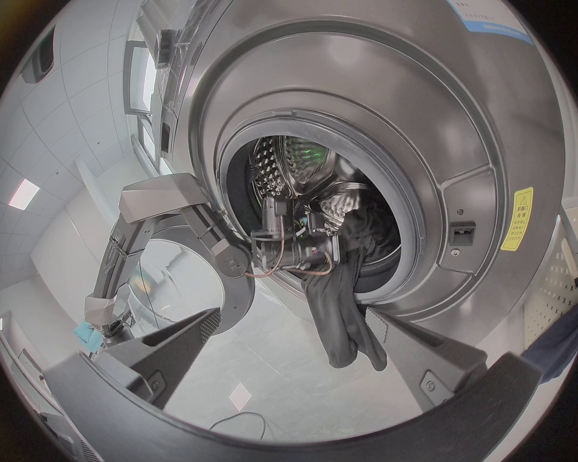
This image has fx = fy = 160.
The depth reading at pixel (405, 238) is 122 millimeters.
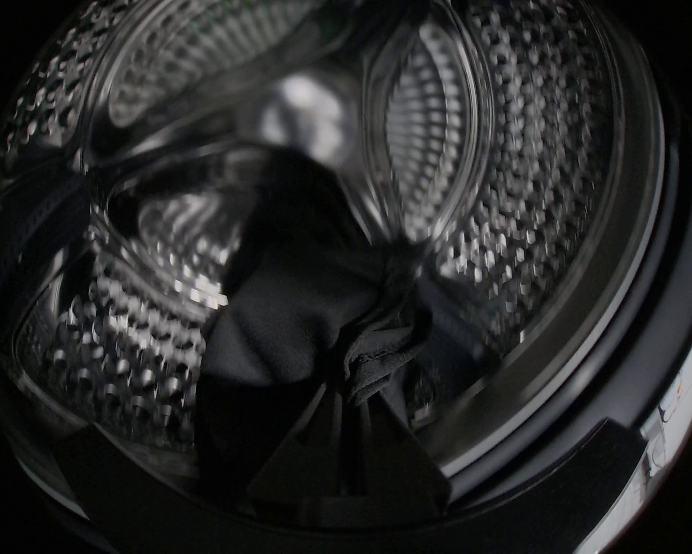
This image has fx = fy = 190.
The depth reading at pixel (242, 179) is 151 millimeters.
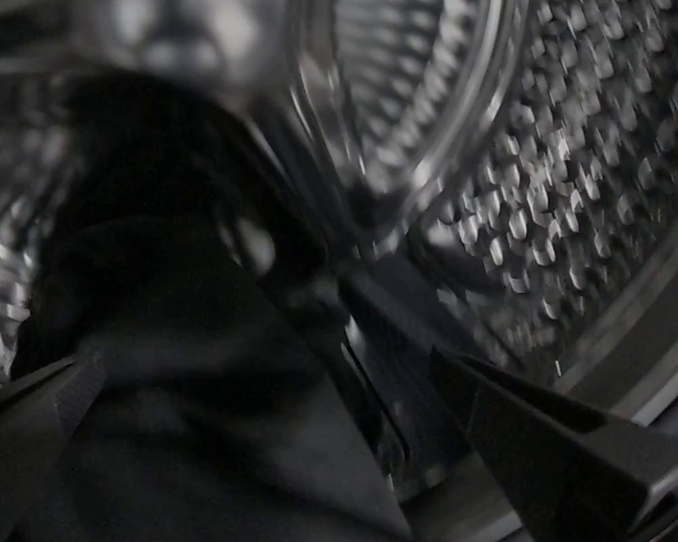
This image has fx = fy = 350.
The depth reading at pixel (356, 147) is 235 millimeters.
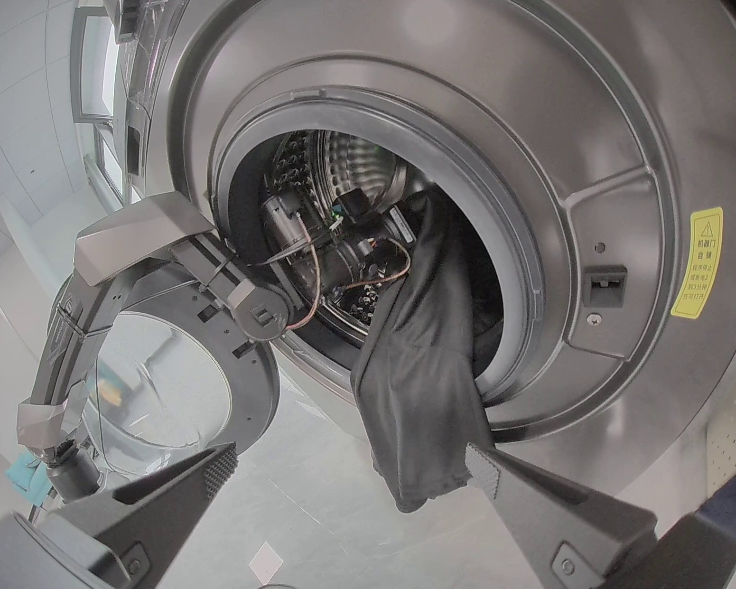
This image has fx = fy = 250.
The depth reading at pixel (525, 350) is 145 millimeters.
